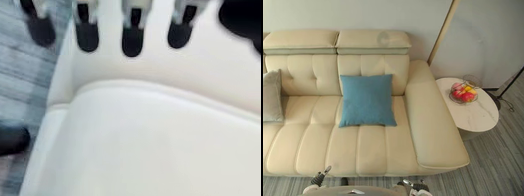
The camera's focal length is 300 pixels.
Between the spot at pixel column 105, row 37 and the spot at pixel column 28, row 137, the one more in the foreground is the spot at pixel column 105, row 37.
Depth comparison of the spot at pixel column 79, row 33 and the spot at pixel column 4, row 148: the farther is the spot at pixel column 4, row 148.
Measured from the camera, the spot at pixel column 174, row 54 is 25.8 centimetres away.
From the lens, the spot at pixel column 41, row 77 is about 58.7 centimetres away.
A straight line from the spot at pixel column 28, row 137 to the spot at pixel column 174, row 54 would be 38.5 centimetres long.
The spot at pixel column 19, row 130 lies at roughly 53.9 centimetres from the camera.
